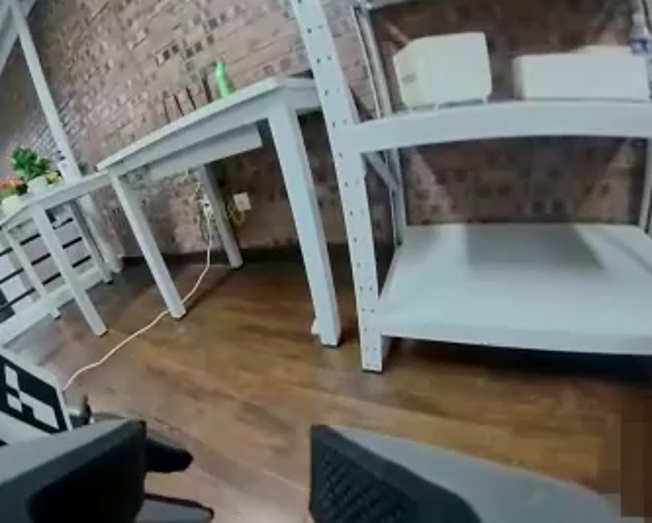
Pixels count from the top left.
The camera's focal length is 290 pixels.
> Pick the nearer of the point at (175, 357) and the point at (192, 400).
The point at (192, 400)
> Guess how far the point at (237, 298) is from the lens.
1.271 m
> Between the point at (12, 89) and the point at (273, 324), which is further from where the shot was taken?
The point at (12, 89)
